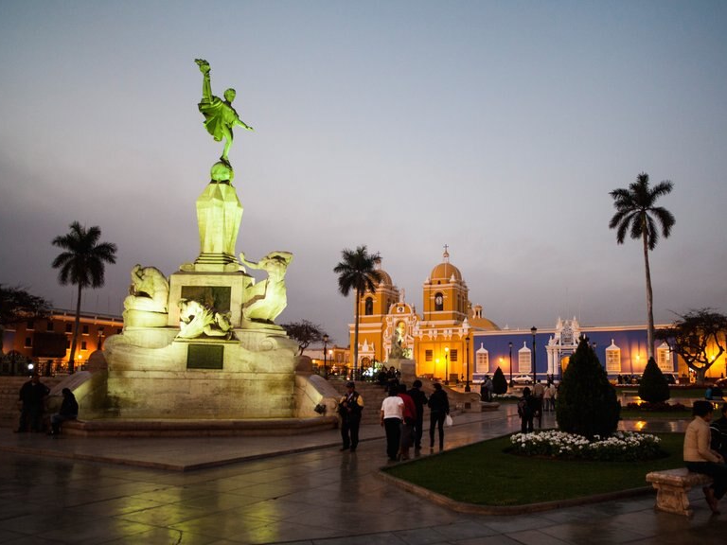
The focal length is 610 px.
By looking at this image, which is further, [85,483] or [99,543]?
[85,483]

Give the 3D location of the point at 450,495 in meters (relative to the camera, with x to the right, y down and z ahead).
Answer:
(1.06, 2.72, 7.36)

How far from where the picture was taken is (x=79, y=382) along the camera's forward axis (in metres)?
15.9

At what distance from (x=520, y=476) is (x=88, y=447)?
8.21 meters

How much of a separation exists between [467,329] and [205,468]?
60232 millimetres

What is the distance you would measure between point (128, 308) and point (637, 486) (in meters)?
14.7

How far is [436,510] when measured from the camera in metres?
6.84

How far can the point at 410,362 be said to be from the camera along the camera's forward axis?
92.5 ft

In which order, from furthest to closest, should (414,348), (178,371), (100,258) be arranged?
(414,348), (100,258), (178,371)

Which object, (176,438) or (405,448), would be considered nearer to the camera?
(405,448)

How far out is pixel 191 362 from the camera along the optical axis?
1687 centimetres

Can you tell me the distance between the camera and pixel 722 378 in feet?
153

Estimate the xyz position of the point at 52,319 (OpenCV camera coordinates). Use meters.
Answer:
(-31.05, 4.71, 63.82)

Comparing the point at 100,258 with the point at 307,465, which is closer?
the point at 307,465

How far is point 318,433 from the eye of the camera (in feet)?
48.7

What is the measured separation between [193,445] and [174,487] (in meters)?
4.35

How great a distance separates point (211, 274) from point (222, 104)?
5733 millimetres

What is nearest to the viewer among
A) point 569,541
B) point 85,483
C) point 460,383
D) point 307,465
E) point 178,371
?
point 569,541

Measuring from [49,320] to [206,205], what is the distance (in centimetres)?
4994

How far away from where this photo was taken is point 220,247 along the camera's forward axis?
63.6ft

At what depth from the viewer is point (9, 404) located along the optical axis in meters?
17.9

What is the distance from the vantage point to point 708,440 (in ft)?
21.9

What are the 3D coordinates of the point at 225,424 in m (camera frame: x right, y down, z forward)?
(-3.09, 3.43, 14.05)
